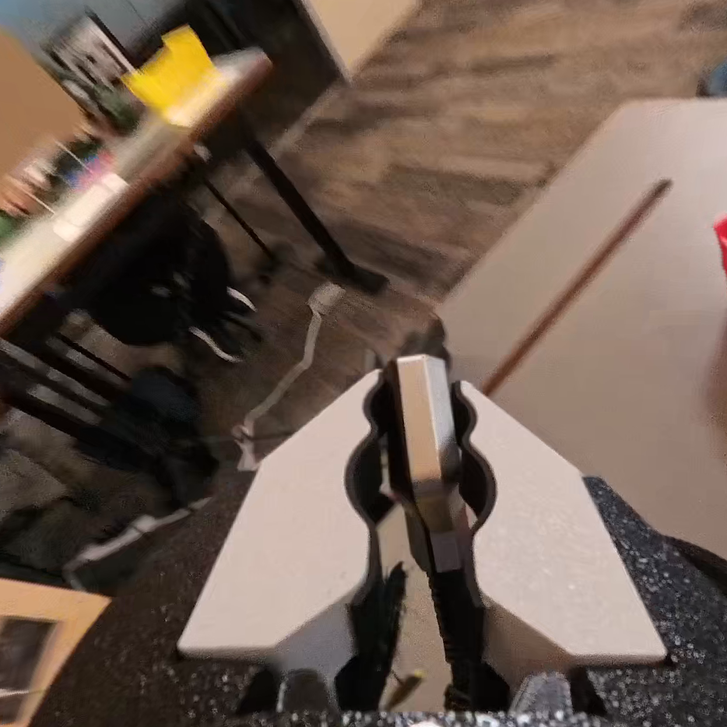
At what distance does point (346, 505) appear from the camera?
0.085 meters

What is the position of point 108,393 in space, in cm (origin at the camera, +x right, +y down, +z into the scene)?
(-93.8, 13.8, 190.5)

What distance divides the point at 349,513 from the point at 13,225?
209.8 cm

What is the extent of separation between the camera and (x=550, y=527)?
76 millimetres

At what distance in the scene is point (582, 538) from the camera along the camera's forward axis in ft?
0.239

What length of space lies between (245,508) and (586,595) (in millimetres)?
60

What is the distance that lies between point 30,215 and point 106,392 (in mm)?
610

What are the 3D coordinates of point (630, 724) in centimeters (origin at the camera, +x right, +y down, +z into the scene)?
(3.1, 4.2, 4.6)

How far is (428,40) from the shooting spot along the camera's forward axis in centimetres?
356.0

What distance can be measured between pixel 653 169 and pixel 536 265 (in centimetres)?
19.8

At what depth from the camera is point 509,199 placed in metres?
1.981

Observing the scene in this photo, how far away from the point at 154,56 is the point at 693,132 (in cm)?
356.0

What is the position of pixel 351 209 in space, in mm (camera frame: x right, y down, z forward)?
(-32, -792, 2684)

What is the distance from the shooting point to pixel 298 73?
3835 millimetres

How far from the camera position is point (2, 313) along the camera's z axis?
4.397 ft

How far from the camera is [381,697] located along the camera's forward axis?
1.308 ft

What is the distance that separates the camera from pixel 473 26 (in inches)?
128.49
